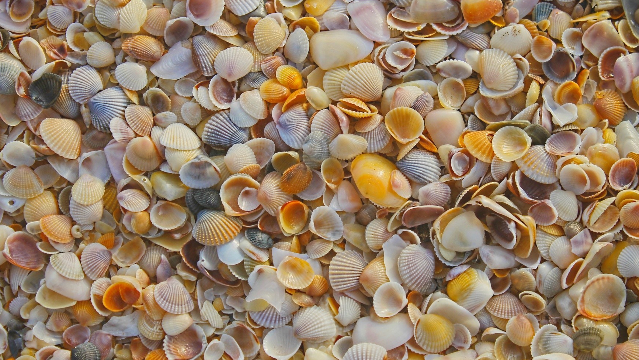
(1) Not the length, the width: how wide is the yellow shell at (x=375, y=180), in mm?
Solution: 21 mm
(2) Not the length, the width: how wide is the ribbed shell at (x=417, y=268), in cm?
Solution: 1.6 cm
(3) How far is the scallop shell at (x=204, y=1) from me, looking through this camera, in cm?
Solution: 33.2 cm
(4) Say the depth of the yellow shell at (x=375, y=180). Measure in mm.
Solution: 312 mm
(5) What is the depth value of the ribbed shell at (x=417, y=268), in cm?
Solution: 30.9 cm
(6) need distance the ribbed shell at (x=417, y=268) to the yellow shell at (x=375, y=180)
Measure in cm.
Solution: 4.5 cm
